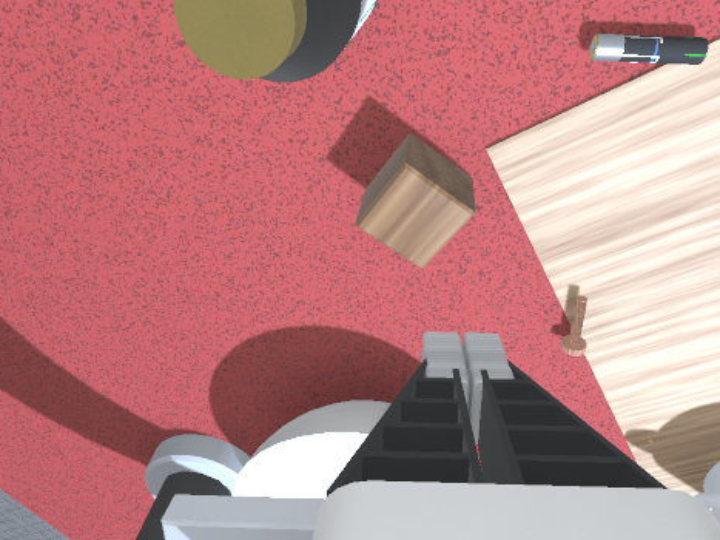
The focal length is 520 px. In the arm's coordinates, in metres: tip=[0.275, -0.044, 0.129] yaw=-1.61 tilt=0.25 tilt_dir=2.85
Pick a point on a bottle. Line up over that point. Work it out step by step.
Bottle: at (272, 27)
Spot straight below the gripper: (453, 155)
Gap right in the picture ≈ -0.050 m
Gap up in the picture ≈ 0.078 m
Picture right, in the arm's axes = (cos(yaw), sin(yaw)) = (cos(-1.61), sin(-1.61)) = (-0.039, -0.999)
Picture up, in the arm's axes = (-sin(yaw), cos(yaw)) = (0.999, -0.039)
Move = gap right * picture right + gap up * picture up = -0.050 * (-0.039, -0.999) + 0.078 * (0.999, -0.039) = (0.080, 0.047) m
Goal = tip + move = (0.275, -0.044) + (0.080, 0.047) = (0.355, 0.003) m
Distance to move = sqrt(0.080^2 + 0.047^2) = 0.093 m
Lined up before moving (within 0.02 m)? 0.093 >= 0.02, so no
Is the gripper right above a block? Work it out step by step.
Block: at (417, 202)
Spot straight below the gripper: (453, 155)
Gap right in the picture ≈ -0.016 m
Gap up in the picture ≈ -0.007 m
Picture right, in the arm's axes = (cos(yaw), sin(yaw)) = (cos(-1.61), sin(-1.61)) = (-0.039, -0.999)
Picture up, in the arm's axes = (-sin(yaw), cos(yaw)) = (0.999, -0.039)
Move = gap right * picture right + gap up * picture up = -0.016 * (-0.039, -0.999) + (-0.007) * (0.999, -0.039) = (-0.006, 0.016) m
Goal = tip + move = (0.275, -0.044) + (-0.006, 0.016) = (0.269, -0.028) m
Distance to move = sqrt((-0.006)^2 + 0.016^2) = 0.017 m
Lined up (within 0.02 m)? 0.017 < 0.02, so yes
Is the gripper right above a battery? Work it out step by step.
Battery: at (648, 48)
Spot straight below the gripper: (453, 155)
Gap right in the picture ≈ 0.075 m
Gap up in the picture ≈ 0.054 m
Picture right, in the arm's axes = (cos(yaw), sin(yaw)) = (cos(-1.61), sin(-1.61)) = (-0.039, -0.999)
Picture up, in the arm's axes = (-sin(yaw), cos(yaw)) = (0.999, -0.039)
Move = gap right * picture right + gap up * picture up = 0.075 * (-0.039, -0.999) + 0.054 * (0.999, -0.039) = (0.051, -0.077) m
Goal = tip + move = (0.275, -0.044) + (0.051, -0.077) = (0.326, -0.121) m
Distance to move = sqrt(0.051^2 + (-0.077)^2) = 0.092 m
Lined up (within 0.02 m)? 0.092 >= 0.02, so no
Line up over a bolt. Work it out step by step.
Bolt: at (575, 338)
Spot straight below the gripper: (453, 155)
Gap right in the picture ≈ 0.078 m
Gap up in the picture ≈ -0.105 m
Picture right, in the arm's axes = (cos(yaw), sin(yaw)) = (cos(-1.61), sin(-1.61)) = (-0.039, -0.999)
Picture up, in the arm's axes = (-sin(yaw), cos(yaw)) = (0.999, -0.039)
Move = gap right * picture right + gap up * picture up = 0.078 * (-0.039, -0.999) + (-0.105) * (0.999, -0.039) = (-0.108, -0.074) m
Goal = tip + move = (0.275, -0.044) + (-0.108, -0.074) = (0.167, -0.118) m
Distance to move = sqrt((-0.108)^2 + (-0.074)^2) = 0.131 m
Lined up before moving (within 0.02 m)? 0.131 >= 0.02, so no
